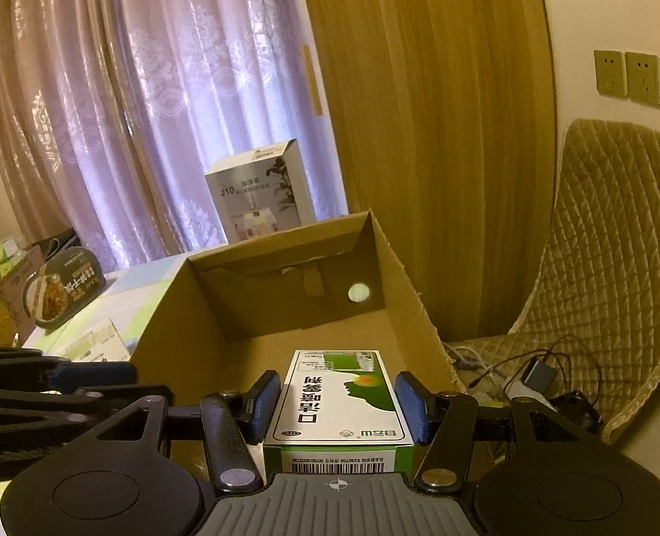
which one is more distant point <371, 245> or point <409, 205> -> point <409, 205>
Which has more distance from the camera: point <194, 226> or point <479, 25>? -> point <194, 226>
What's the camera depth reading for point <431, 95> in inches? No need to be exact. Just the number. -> 23
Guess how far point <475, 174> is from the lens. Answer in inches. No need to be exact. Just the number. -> 26
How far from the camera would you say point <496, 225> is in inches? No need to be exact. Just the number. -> 29
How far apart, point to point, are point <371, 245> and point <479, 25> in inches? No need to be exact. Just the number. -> 21
